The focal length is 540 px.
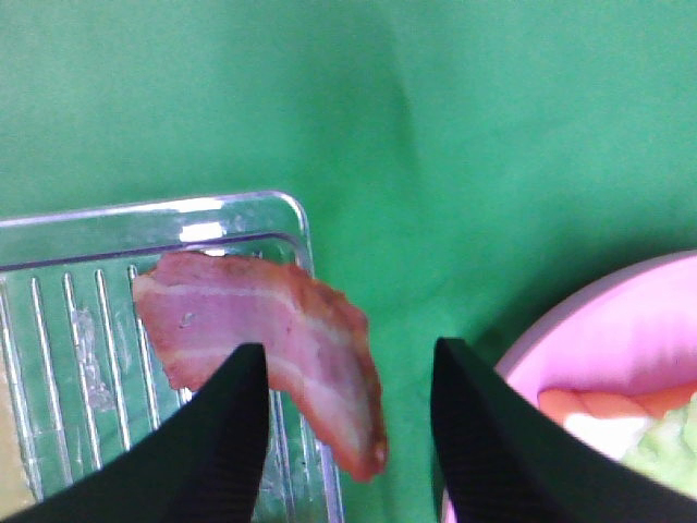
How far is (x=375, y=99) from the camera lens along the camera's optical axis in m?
0.20

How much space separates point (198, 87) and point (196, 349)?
93 millimetres

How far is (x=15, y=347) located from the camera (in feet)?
0.62

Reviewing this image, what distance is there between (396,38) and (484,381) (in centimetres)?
14.0

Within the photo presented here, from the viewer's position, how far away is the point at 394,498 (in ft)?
0.70

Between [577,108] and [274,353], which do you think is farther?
[577,108]

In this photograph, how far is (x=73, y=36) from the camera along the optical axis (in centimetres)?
18.3

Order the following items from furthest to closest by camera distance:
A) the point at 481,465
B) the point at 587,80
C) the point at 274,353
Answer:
the point at 587,80
the point at 274,353
the point at 481,465

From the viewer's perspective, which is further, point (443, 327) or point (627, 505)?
point (443, 327)

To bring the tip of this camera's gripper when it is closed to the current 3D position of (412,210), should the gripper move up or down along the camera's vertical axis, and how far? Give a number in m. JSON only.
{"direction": "up", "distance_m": 0.042}

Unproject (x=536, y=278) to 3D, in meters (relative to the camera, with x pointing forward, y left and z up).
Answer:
(0.210, -0.074, -0.016)

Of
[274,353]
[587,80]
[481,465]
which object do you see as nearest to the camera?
[481,465]

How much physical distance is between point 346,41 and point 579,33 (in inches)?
3.47

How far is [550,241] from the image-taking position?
209mm

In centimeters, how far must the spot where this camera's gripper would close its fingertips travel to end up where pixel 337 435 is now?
1.7

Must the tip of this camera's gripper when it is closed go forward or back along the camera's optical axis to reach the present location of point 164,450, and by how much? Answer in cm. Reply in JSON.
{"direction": "back", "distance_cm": 4.4}

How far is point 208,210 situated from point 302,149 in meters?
0.04

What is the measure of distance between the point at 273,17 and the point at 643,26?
13.9 centimetres

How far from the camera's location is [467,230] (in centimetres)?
20.5

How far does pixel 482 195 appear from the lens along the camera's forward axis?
8.06 inches

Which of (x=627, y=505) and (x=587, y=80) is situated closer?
(x=627, y=505)

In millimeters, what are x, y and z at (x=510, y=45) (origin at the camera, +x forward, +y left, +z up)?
(201, -61, 71)

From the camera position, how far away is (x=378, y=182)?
20.0cm

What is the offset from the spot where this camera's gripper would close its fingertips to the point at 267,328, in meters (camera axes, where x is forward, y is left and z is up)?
(0.064, 0.027, 0.000)

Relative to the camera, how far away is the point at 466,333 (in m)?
0.21

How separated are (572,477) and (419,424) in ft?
0.49

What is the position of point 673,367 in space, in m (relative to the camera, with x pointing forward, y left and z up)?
(0.215, -0.130, -0.052)
